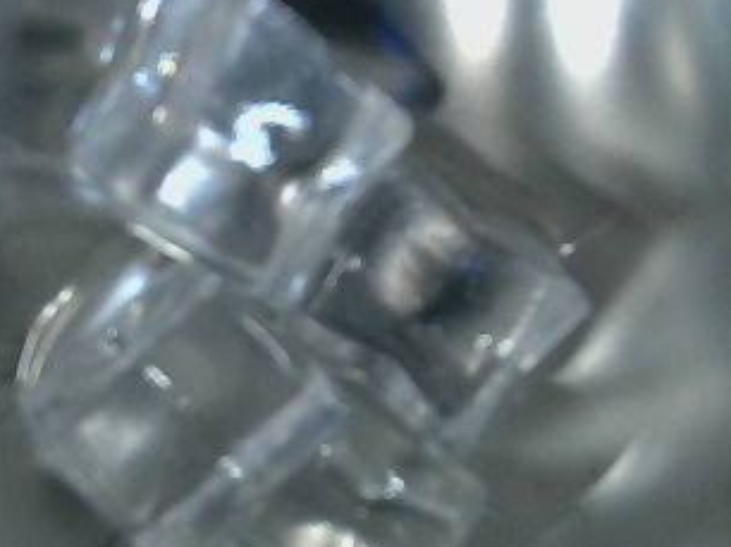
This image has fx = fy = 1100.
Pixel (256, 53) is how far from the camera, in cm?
~18.0 cm.
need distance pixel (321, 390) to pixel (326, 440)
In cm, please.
~0.9 cm.
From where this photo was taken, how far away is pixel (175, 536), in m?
~0.127 m.
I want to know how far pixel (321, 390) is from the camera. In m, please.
~0.143 m.
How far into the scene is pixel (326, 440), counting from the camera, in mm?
~136 mm.
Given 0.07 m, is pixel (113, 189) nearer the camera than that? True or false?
False.
